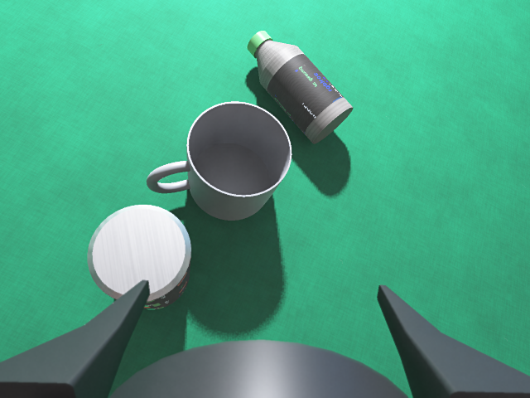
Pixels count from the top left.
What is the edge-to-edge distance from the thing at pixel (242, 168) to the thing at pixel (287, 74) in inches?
2.0
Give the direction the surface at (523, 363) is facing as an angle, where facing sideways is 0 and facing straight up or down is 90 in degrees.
90
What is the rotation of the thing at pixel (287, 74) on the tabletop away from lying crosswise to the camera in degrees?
50
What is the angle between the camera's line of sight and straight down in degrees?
23
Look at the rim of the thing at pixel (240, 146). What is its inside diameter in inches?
3.6
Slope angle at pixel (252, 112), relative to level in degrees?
90
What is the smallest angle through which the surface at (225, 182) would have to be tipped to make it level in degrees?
0
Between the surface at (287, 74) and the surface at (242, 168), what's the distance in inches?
4.6
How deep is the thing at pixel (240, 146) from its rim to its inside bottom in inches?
3.1
